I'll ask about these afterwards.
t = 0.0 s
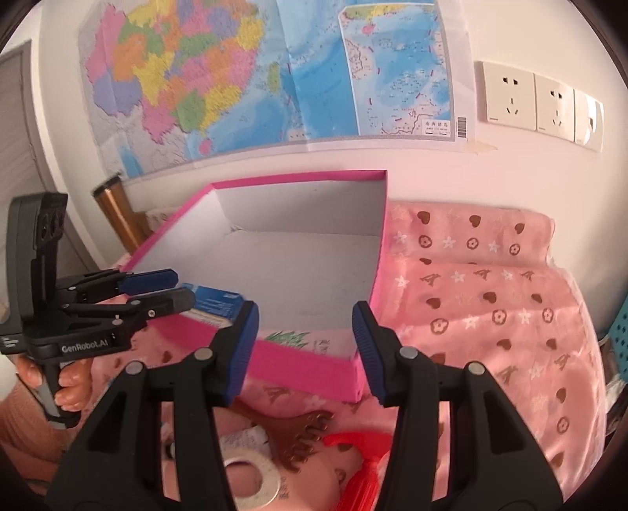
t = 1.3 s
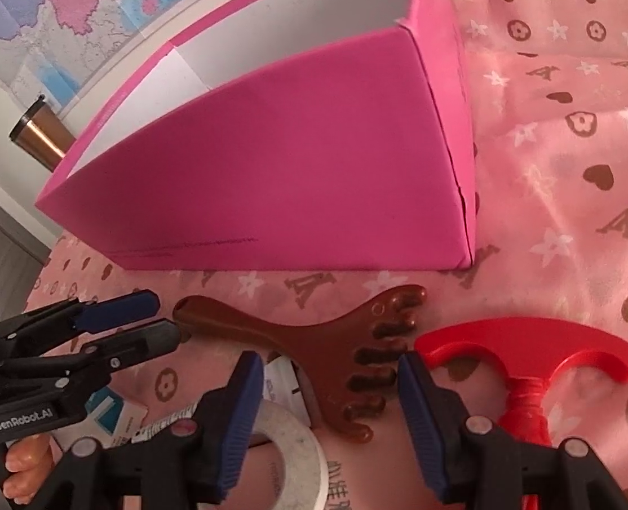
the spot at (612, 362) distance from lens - 8 centimeters
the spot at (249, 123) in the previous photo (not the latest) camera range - 34 centimeters
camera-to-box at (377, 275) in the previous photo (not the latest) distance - 16 centimeters
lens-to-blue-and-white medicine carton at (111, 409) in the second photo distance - 16 centimeters
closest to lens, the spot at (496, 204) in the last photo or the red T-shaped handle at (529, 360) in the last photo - the red T-shaped handle at (529, 360) in the last photo
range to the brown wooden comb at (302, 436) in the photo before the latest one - 16 centimeters
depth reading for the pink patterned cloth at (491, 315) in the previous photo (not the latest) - 20 centimeters
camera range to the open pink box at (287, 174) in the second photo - 11 centimeters
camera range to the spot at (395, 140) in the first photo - 28 centimeters
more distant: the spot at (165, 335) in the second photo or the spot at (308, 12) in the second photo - the spot at (308, 12) in the second photo
